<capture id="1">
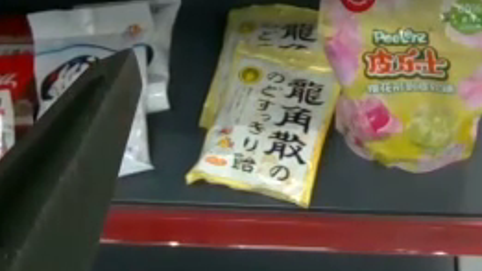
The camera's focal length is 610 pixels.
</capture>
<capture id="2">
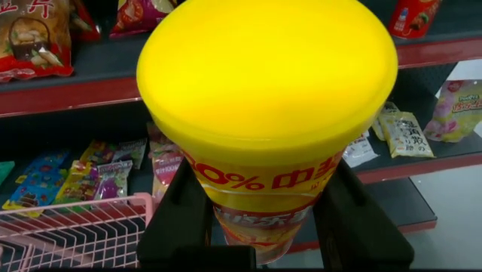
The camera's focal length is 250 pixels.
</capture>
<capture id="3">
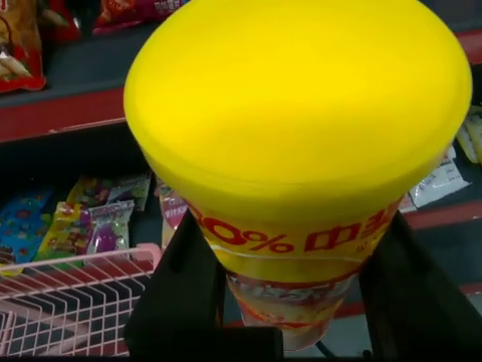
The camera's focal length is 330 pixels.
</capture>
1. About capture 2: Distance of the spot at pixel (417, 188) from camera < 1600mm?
yep
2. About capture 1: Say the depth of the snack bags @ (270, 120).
663mm or so.
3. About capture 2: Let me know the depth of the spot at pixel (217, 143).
Looks like 51mm.
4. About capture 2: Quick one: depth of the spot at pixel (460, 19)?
Depth: 487mm.
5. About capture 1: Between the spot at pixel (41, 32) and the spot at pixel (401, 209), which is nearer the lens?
The spot at pixel (401, 209), by the look of it.
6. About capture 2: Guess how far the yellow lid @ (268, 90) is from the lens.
The camera is 55mm from the yellow lid @ (268, 90).
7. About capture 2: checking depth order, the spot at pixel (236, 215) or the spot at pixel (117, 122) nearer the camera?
The spot at pixel (236, 215).
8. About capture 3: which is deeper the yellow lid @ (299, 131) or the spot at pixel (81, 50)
The spot at pixel (81, 50) is further.
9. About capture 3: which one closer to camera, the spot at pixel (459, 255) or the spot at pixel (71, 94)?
The spot at pixel (71, 94).
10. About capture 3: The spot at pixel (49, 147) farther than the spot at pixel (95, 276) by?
306mm.
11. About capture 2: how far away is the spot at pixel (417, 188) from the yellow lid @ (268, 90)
It comes to 1384mm.
